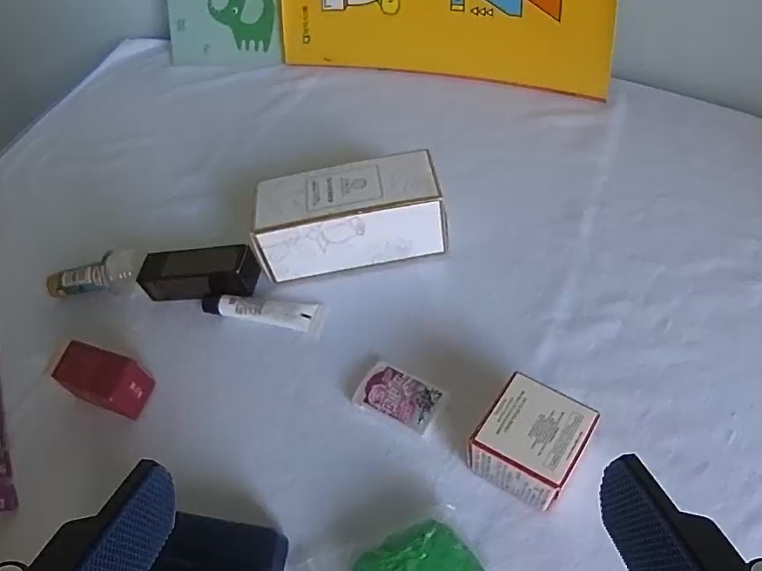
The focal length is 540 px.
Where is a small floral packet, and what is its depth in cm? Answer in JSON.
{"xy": [401, 397], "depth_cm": 26.9}
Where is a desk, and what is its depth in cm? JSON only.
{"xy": [728, 291], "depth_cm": 28.5}
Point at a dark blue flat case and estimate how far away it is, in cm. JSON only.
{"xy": [214, 569], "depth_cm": 21.4}
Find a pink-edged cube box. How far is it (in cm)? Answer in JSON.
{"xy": [532, 437], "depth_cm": 21.2}
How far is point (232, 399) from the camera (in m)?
0.288
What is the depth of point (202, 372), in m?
0.302
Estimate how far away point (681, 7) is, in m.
0.365
